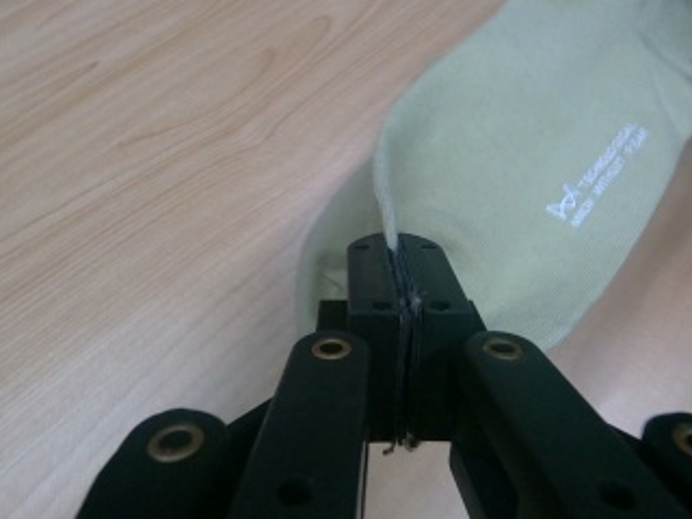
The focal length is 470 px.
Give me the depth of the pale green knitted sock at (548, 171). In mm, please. approx. 137 millimeters
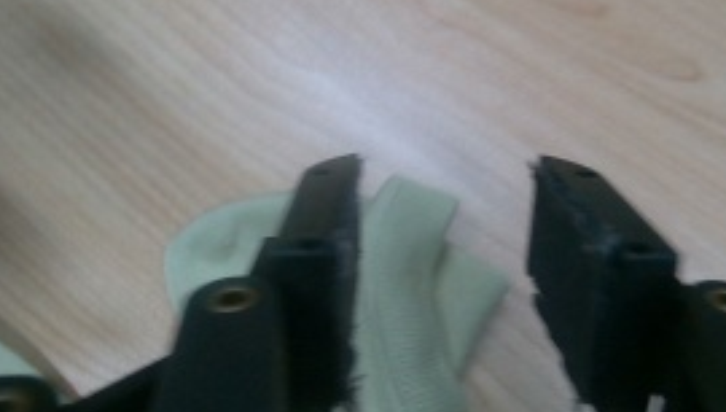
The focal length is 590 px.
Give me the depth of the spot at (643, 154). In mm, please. approx. 197 millimeters
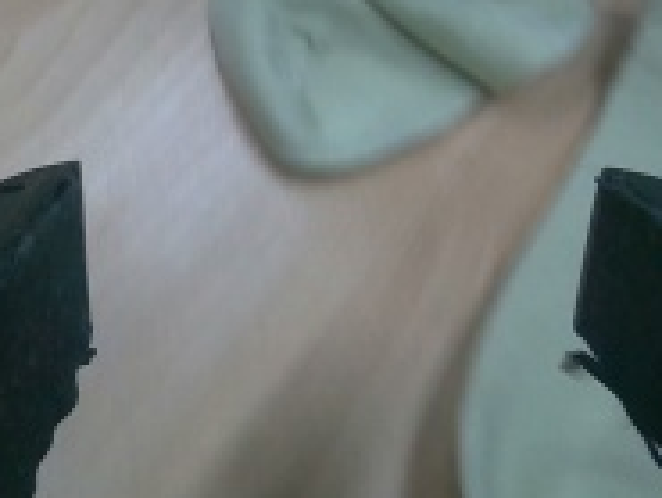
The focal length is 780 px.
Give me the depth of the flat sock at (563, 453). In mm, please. approx. 156 millimeters
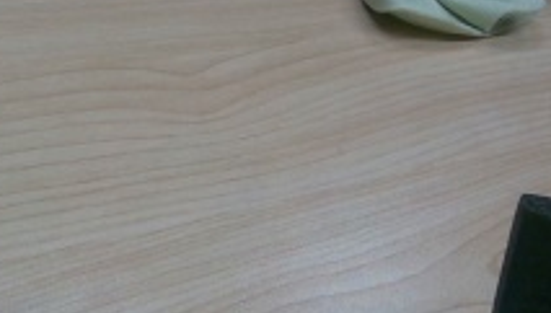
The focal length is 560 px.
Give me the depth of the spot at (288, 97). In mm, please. approx. 227 millimeters
